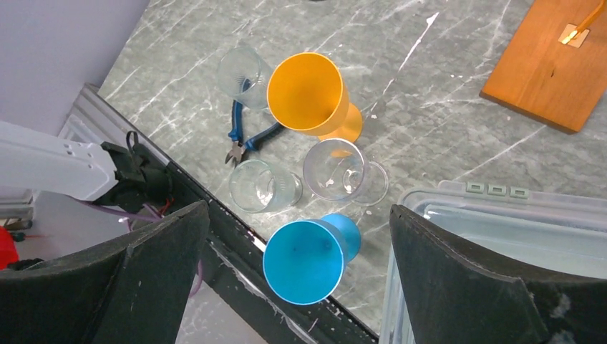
Operator: From where the camera is, is the point at (173, 98) the more distant one compared to the point at (545, 73)? Reply YES or NO.
Robot: YES
Operator: Calculate the distance from the point at (572, 171) to the point at (504, 112). (in cm)
Robot: 11
Operator: how far away is the point at (572, 171) from the camera in this shot
(in cm)
Robot: 39
Operator: So how far away from us is the point at (504, 112) in this picture, in cm?
Robot: 41
